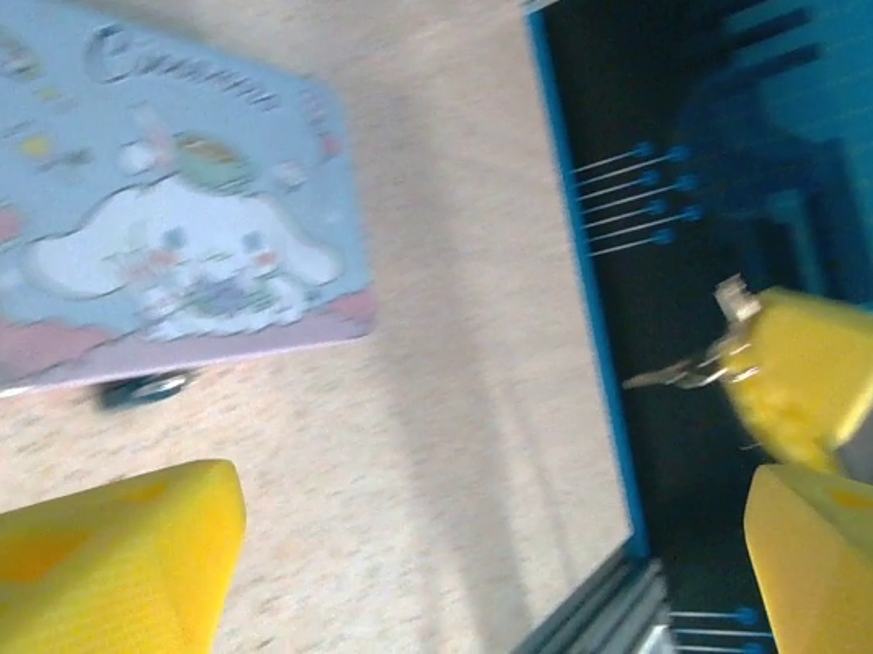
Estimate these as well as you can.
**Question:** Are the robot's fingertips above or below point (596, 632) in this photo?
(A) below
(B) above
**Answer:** B

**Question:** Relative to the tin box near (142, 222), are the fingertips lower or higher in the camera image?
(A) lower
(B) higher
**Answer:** A

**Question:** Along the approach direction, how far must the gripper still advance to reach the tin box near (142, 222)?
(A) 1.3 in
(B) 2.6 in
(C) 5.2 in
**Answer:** C

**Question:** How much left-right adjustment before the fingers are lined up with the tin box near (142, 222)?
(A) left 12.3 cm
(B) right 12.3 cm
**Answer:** A

